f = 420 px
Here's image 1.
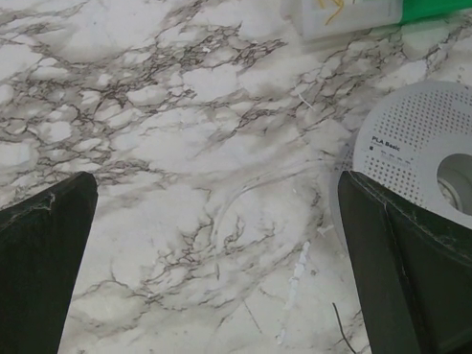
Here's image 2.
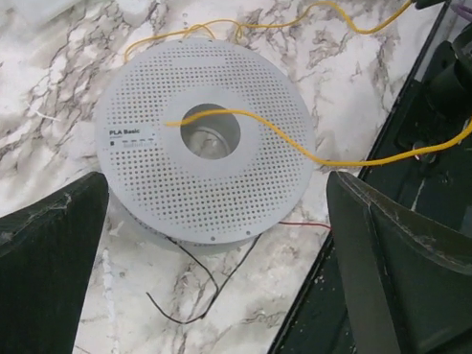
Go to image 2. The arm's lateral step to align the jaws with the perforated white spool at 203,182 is 0.02 meters to the left.
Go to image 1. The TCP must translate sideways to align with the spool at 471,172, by 0.22 meters to the right.
